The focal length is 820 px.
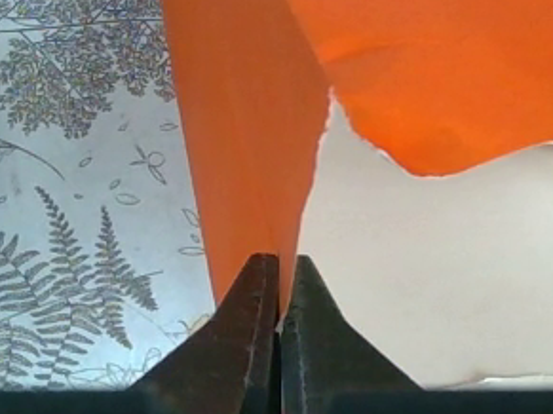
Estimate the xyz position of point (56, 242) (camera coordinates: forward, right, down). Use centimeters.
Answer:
(34.7, -9.2, 1.4)

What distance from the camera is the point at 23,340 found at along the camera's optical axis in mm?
346

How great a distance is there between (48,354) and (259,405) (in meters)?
0.28

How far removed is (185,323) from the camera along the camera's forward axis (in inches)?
14.11

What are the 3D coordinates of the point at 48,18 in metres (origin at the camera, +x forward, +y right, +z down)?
(0.345, -0.096, -0.080)

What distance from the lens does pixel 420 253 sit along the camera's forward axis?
12.36 inches

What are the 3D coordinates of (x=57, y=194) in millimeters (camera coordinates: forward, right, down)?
(347, -92, -6)

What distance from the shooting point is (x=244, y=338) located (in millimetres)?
102

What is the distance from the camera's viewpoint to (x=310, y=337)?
10.2 centimetres

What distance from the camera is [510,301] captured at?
1.025 feet

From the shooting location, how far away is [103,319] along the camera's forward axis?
1.153 feet

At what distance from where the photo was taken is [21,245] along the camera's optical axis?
0.34 meters

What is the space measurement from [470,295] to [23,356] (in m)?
0.18

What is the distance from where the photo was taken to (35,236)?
34.6 centimetres
